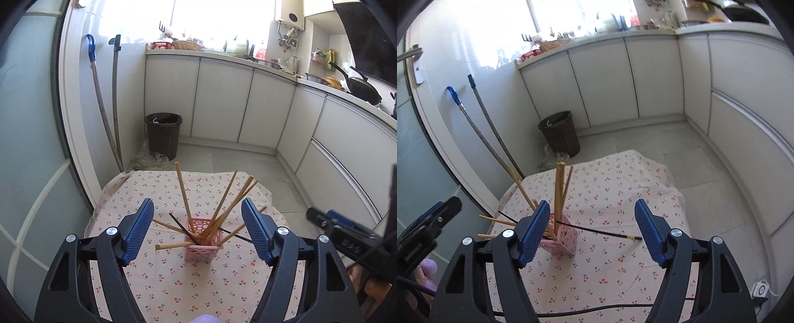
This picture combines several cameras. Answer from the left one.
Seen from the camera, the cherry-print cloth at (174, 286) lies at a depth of two hundred fifty-nine millimetres.
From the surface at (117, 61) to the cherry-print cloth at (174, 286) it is seven hundred twenty-one millimetres.
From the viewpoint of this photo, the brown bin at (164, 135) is nine hundred sixty-five millimetres away.
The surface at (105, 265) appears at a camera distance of fifty millimetres.
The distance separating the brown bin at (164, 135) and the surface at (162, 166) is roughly two hundred four millimetres.
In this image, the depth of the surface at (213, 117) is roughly one thousand one hundred eighty-four millimetres.
